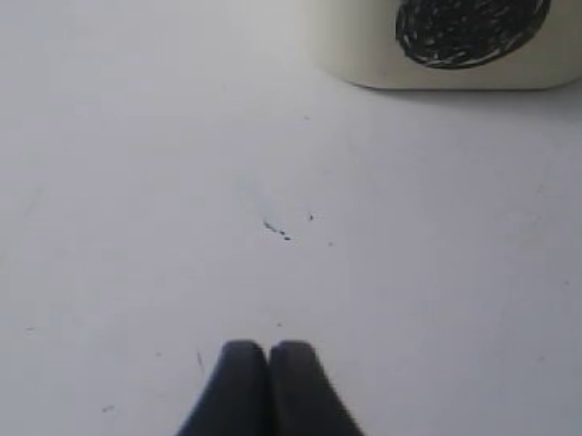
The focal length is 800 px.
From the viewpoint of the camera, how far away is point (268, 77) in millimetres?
381

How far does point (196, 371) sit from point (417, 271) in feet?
0.29

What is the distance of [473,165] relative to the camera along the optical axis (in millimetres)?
341

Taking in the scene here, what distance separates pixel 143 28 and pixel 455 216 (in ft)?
0.63

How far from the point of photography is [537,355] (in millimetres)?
268

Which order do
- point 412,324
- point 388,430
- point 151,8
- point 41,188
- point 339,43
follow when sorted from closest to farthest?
point 388,430 < point 412,324 < point 41,188 < point 339,43 < point 151,8

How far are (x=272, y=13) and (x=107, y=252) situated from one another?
19.2cm

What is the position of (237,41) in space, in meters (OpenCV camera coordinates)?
(-0.027, -0.089, 0.403)

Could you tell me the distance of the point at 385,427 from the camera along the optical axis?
0.24m

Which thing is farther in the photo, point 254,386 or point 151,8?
point 151,8

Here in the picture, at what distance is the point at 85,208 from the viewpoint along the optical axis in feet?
1.00

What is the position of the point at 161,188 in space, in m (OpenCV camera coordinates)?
(-0.052, -0.012, 0.317)

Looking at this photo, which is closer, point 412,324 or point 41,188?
point 412,324

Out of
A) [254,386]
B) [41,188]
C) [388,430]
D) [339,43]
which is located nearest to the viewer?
[254,386]

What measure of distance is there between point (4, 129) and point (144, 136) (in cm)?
6.0

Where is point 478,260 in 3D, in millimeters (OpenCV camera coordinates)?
(68, 15, 299)

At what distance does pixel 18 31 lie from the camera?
398 millimetres

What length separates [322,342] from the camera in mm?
265

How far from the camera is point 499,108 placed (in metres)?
0.37

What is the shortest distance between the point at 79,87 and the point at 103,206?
0.281ft

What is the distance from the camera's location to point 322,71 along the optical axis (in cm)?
38.7

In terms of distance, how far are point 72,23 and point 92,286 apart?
186 millimetres

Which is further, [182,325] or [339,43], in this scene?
[339,43]
